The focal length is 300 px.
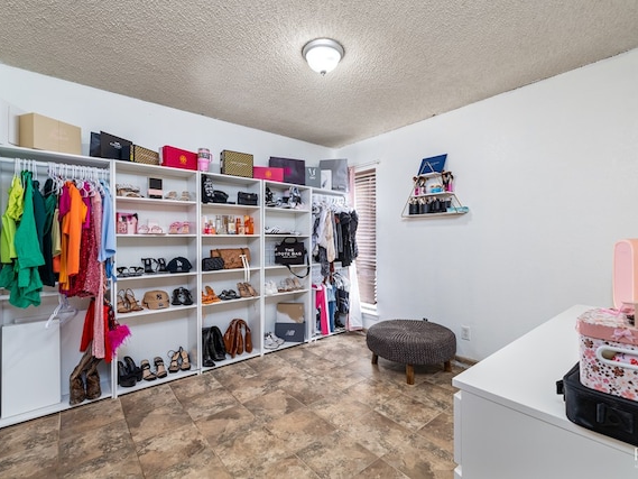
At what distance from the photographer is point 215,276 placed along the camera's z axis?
11.2 feet

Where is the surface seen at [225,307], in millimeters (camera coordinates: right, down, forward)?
(-1077, 796, 3492)

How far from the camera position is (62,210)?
90.2 inches

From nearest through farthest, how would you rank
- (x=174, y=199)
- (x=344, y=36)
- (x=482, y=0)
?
(x=482, y=0) → (x=344, y=36) → (x=174, y=199)

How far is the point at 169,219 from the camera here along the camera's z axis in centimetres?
310

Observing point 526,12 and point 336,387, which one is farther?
point 336,387

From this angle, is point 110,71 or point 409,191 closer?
point 110,71

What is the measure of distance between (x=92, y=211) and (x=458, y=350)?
3.62m

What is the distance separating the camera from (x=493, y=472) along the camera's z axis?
2.93 ft

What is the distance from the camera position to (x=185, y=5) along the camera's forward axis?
5.69 feet

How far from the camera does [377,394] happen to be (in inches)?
97.9

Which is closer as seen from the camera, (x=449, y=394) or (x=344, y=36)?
(x=344, y=36)

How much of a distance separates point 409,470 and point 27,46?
3.72m

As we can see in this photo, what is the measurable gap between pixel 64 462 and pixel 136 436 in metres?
0.36

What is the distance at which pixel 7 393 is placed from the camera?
2175mm

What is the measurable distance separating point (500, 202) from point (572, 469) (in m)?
2.49

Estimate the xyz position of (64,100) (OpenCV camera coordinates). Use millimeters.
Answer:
(-2177, -1192, 2604)

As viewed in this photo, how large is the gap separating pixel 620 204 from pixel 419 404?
213 centimetres

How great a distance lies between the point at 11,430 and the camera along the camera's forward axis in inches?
83.3

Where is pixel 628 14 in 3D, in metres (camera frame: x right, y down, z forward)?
(1.88, -1.36, 1.76)

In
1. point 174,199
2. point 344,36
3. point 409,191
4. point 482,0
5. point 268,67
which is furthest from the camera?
point 409,191

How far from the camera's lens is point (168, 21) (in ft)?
6.16

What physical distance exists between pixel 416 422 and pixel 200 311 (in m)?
2.15
